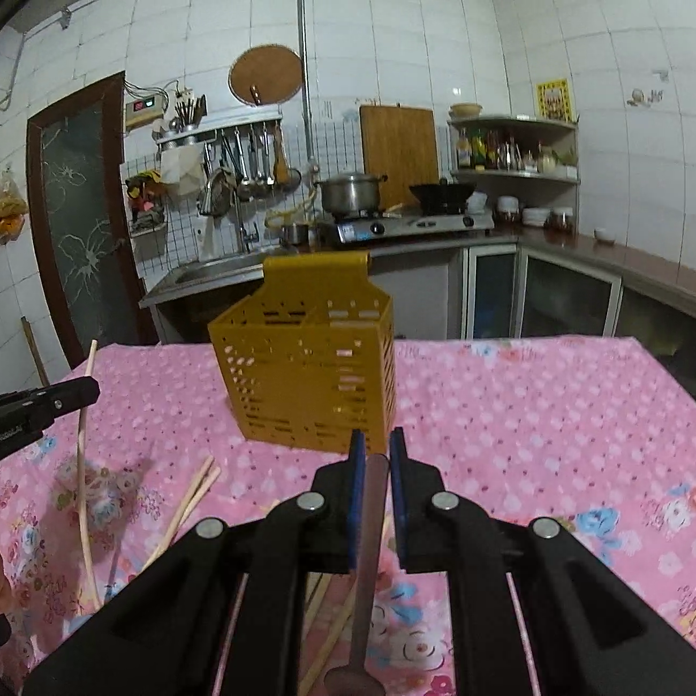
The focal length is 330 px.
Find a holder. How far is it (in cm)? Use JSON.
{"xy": [316, 370], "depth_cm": 25.6}
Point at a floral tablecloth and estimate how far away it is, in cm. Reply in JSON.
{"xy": [535, 418], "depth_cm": 31.3}
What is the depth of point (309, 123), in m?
1.276
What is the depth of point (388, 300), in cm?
28.9
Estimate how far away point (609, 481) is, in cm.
22.5
